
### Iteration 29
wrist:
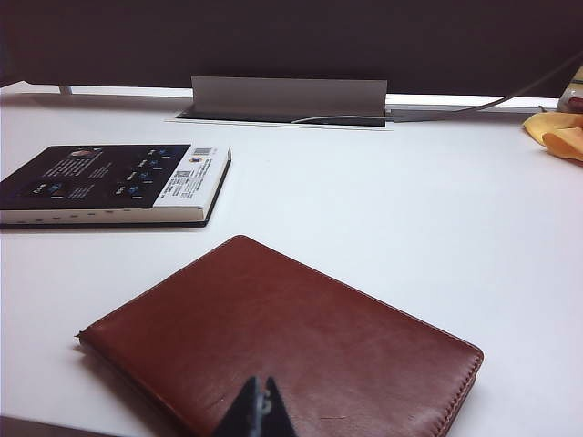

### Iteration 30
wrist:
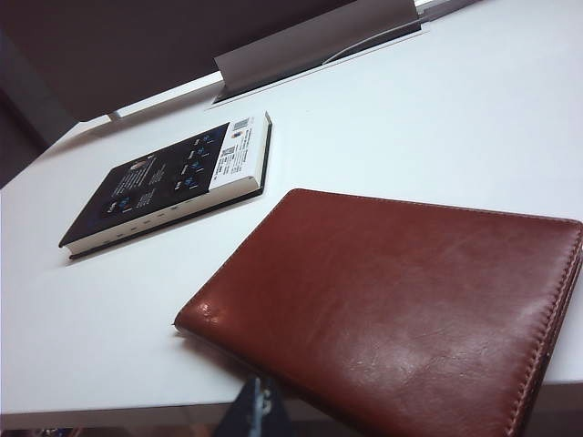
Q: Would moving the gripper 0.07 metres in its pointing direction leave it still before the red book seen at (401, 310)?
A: yes
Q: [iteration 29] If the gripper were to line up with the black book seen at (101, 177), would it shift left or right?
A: left
